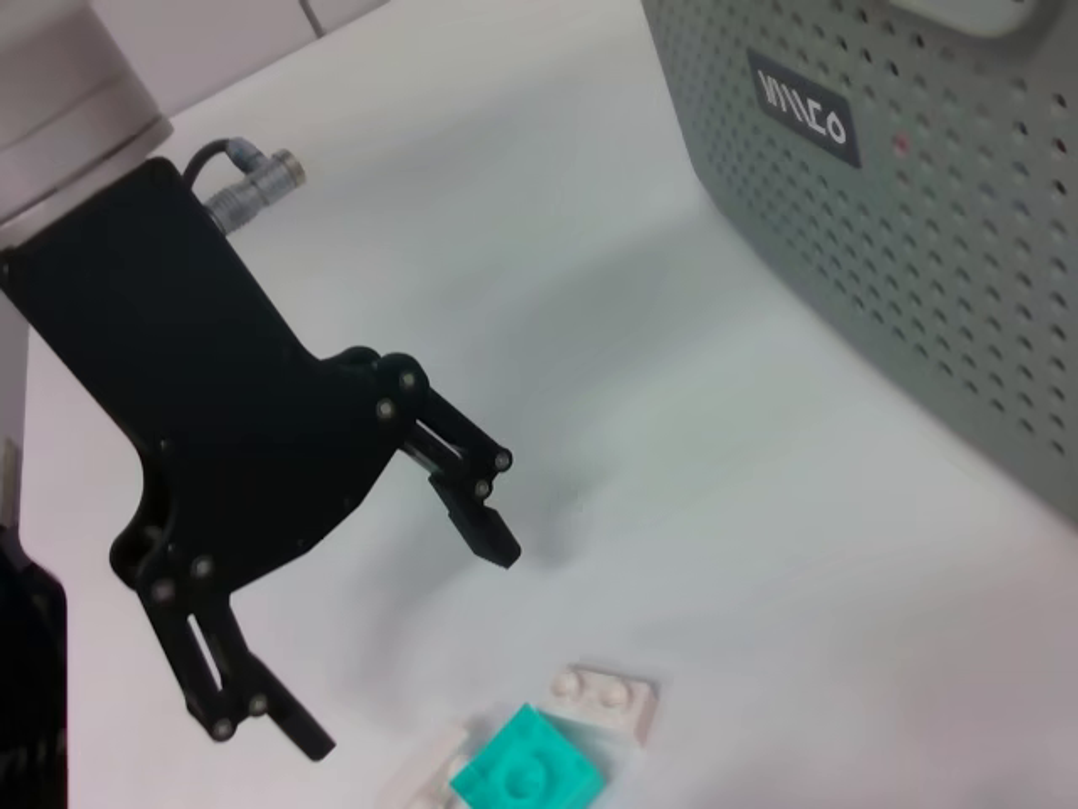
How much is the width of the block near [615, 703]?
approx. 15mm
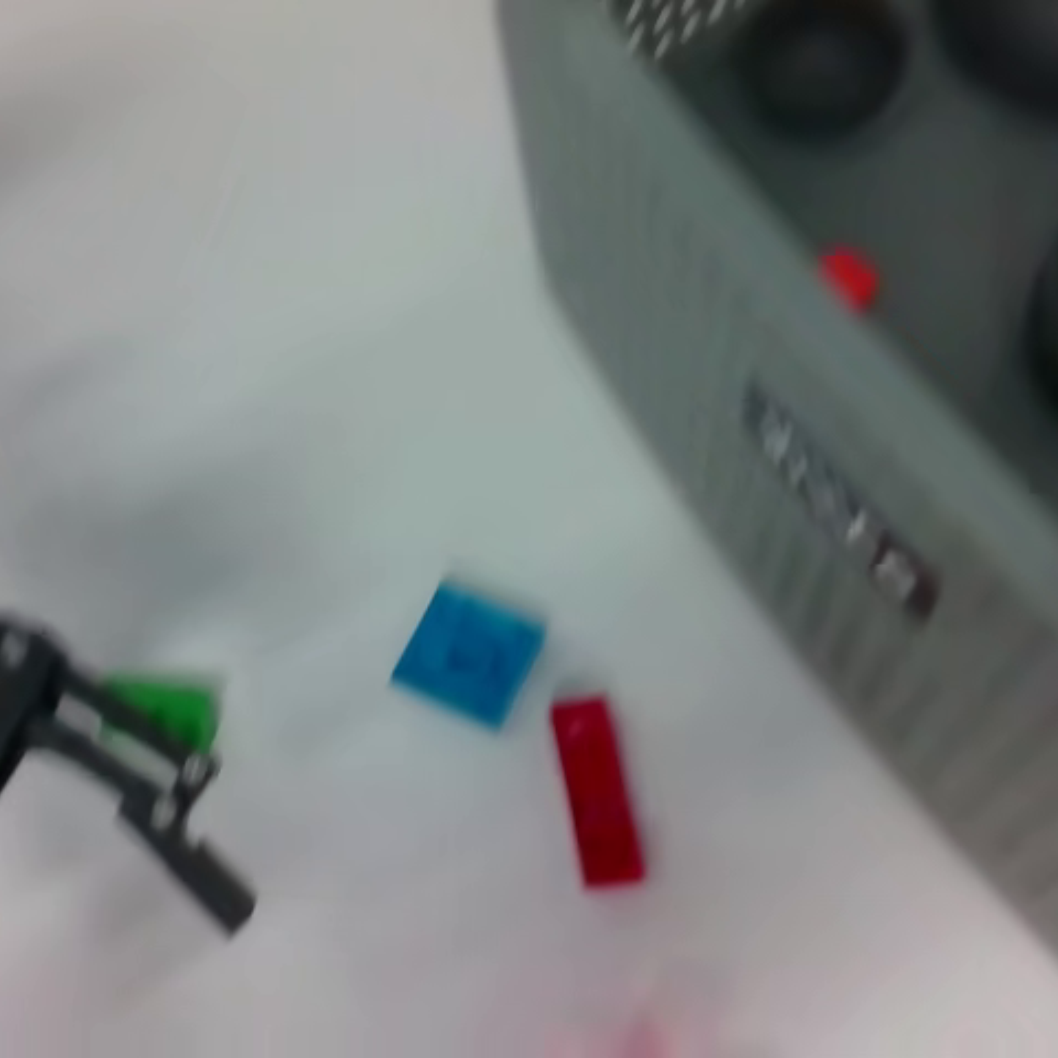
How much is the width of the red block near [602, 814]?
approx. 15mm
